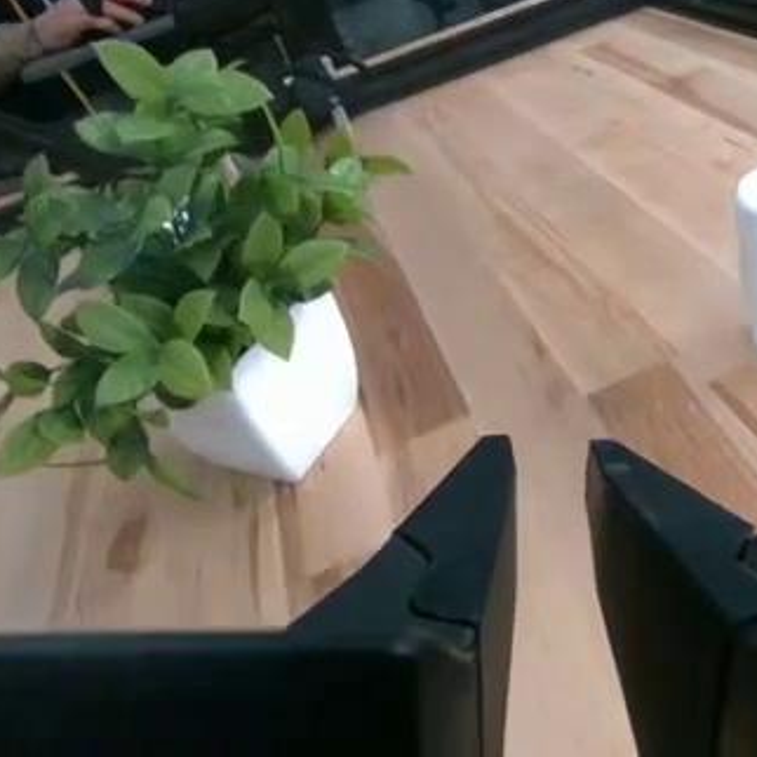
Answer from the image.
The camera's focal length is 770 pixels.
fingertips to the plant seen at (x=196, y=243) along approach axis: 14.7 centimetres
